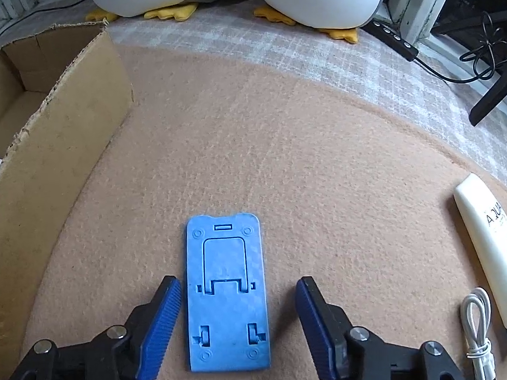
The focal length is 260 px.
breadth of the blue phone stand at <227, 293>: 0.037 meters
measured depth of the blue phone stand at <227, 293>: 0.119 meters
